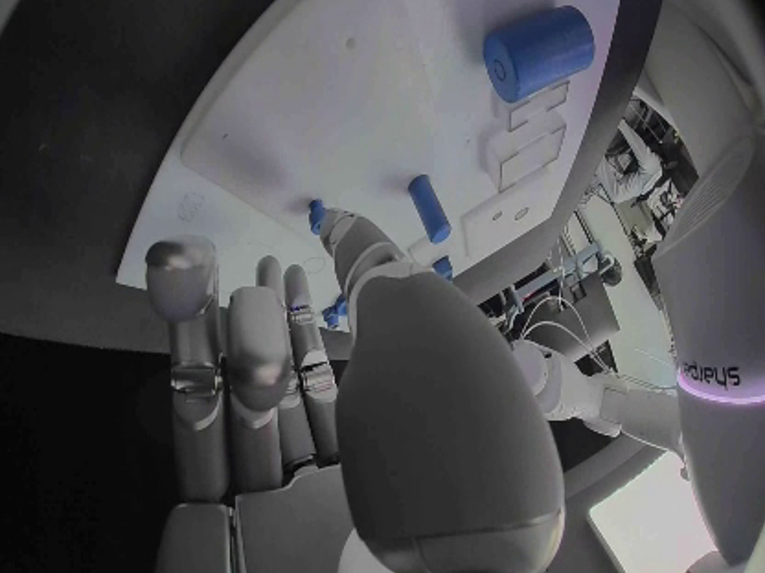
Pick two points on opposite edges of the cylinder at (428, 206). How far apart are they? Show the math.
True span ≈ 3.9 cm
Opposite edges: (417, 179), (442, 240)
Span in pixels = √((442 − 417)² + (240 − 179)²) = 66 px
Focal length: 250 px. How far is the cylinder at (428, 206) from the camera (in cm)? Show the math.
Distance from the camera = focal length × true span / span in pixels = 250 × 3.9 / 66 = 14.8 cm
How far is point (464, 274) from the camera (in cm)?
41.5
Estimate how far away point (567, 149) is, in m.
0.19
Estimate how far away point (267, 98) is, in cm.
8.2
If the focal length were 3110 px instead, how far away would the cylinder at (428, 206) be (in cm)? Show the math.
Distance from the camera = focal length × true span / span in pixels = 3110 × 3.9 / 66 = 183.8 cm
